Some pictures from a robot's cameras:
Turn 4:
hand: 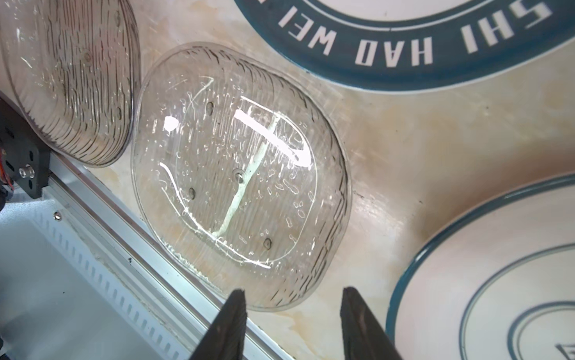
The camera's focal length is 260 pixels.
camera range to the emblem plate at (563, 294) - 12 centimetres
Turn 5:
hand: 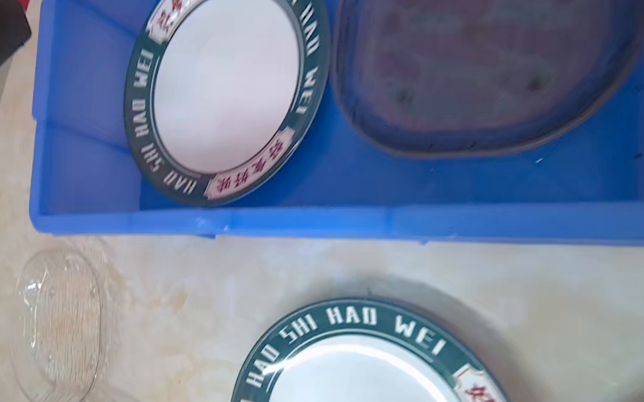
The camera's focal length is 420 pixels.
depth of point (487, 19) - 26 centimetres
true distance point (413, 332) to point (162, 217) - 15 centimetres
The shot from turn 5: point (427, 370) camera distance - 25 centimetres
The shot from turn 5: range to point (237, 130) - 31 centimetres
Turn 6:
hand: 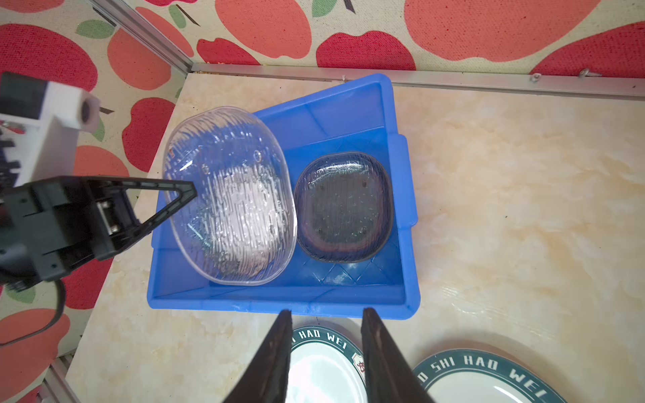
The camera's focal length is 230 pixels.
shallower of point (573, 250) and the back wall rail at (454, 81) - point (573, 250)
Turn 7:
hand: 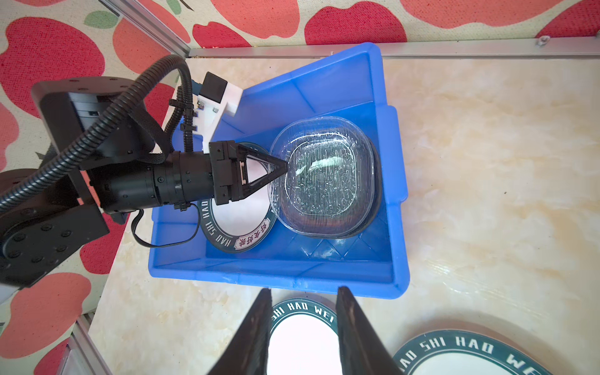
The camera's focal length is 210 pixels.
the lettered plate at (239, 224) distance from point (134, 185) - 18 centimetres
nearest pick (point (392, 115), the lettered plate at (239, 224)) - point (392, 115)
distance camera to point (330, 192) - 30 centimetres
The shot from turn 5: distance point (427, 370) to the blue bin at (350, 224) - 11 centimetres
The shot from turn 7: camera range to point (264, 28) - 43 centimetres
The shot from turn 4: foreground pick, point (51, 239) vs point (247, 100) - point (247, 100)
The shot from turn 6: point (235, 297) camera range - 29 centimetres
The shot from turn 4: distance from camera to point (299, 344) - 20 centimetres
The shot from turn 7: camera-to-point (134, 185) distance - 21 centimetres
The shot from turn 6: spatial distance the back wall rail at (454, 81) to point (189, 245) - 42 centimetres
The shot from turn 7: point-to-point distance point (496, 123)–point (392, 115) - 15 centimetres
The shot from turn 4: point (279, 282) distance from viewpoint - 19 centimetres
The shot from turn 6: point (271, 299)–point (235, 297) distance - 6 centimetres
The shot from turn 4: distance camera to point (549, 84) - 10 centimetres
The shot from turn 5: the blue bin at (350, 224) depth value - 18 centimetres
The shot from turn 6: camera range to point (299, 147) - 39 centimetres
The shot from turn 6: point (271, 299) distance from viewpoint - 26 centimetres
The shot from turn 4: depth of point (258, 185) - 17 centimetres
